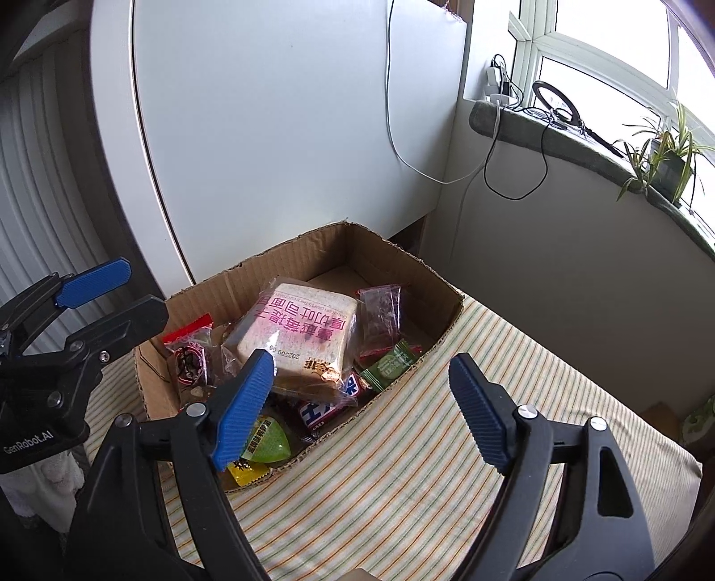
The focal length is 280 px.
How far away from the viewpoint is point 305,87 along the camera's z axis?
262 millimetres

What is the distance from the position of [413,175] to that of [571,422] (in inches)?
20.60

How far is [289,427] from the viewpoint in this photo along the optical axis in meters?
0.187

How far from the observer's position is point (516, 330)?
0.279 metres

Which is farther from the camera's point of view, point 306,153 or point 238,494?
point 306,153

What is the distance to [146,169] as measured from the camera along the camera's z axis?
0.584ft

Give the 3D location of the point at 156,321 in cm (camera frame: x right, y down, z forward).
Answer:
(-9.4, 1.8, 10.2)

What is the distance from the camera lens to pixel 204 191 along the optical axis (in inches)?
9.73

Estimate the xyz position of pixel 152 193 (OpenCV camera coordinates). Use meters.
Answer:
(-0.194, -0.084, 0.194)

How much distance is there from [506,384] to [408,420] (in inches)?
4.27

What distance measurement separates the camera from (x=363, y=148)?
1.305 feet

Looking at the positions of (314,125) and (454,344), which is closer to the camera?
(454,344)

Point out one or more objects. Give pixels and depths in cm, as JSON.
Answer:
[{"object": "green candy", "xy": [393, 364], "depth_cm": 22.4}, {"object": "striped cloth", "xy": [417, 447], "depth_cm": 19.2}, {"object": "bread pack", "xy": [296, 333], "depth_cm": 19.9}]

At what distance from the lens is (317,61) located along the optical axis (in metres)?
0.247

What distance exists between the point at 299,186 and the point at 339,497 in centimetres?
35.0

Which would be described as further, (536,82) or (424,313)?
(536,82)

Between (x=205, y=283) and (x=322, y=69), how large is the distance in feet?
0.918

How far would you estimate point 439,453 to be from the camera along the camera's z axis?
7.39 inches
